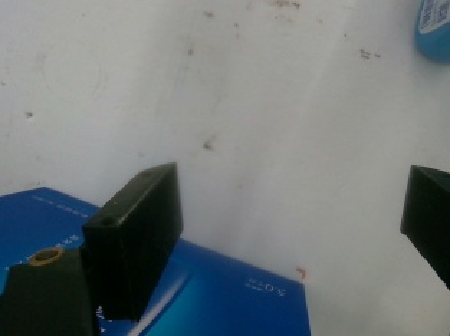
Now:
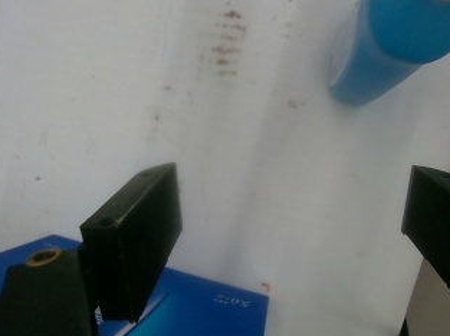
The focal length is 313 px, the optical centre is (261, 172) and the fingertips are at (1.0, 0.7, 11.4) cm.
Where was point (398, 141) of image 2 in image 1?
out of view
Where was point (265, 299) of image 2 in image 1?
[300, 288]
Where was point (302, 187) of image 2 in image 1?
[362, 159]
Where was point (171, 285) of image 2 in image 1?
[194, 263]
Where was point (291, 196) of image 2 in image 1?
[346, 168]
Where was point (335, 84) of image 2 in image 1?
[426, 33]
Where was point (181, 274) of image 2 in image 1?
[203, 250]
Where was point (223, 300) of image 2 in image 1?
[256, 286]
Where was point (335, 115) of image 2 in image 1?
[416, 75]
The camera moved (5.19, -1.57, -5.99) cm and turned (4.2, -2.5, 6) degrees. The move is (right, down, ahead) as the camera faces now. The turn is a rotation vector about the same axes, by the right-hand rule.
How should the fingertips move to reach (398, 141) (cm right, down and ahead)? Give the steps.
In image 1: out of view, so can't triangulate
Depth: about 30.0 cm
Right of the camera = (x - centre x) * depth / focal length = (398 - 261) * 30.0 / 313 = 13.1 cm
Down from the camera = (y - centre y) * depth / focal length = (141 - 172) * 30.0 / 313 = -3.0 cm
From the fingertips = (right, down, depth) - fingertips = (13.1, -3.0, 30.0) - (1.0, 0.7, 11.4) = (12.1, -3.7, 18.6) cm
Between the fingers? no
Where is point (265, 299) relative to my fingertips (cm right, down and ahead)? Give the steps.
In image 1: (300, 288)
Lens distortion: small
Without the rotation = (300, 288) rotated by (-4.2, 2.5, -6) degrees = (329, 310)
Disparity in x = 329 - 265 = 64 px
Pixels from centre = 329 - 261 = 68 px
Depth = (focal length * move right - pixels from centre * move ahead) / disparity = (313 * 5.19 - 68 * (-5.99)) / 64 = (1624.47 - (-407.32)) / 64 = 2031.79 / 64 = 31.7 cm
Right of the camera = (x - centre x) * depth / focal length = (265 - 261) * 31.7 / 313 = 0.4 cm
Down from the camera = (y - centre y) * depth / focal length = (299 - 172) * 31.7 / 313 = 12.9 cm
From the fingertips = (right, down, depth) - fingertips = (0.4, 12.9, 31.7) - (1.0, 0.7, 11.4) = (-0.6, 12.2, 20.3) cm
Between the fingers? no
